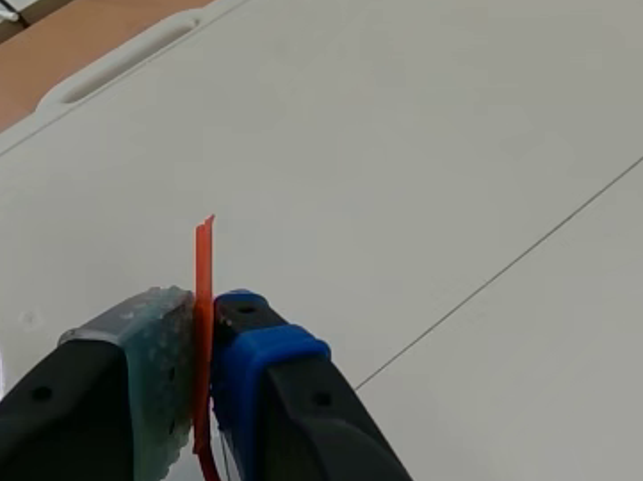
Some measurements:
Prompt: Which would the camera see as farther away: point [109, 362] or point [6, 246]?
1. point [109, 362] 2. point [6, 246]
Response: 2

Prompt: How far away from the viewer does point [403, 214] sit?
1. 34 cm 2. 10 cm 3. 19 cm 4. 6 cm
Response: 1

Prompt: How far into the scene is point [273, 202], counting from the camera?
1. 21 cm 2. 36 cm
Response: 2

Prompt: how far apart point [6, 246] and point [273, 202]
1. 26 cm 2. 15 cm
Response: 2

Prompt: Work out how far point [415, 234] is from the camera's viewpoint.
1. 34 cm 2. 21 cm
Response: 1

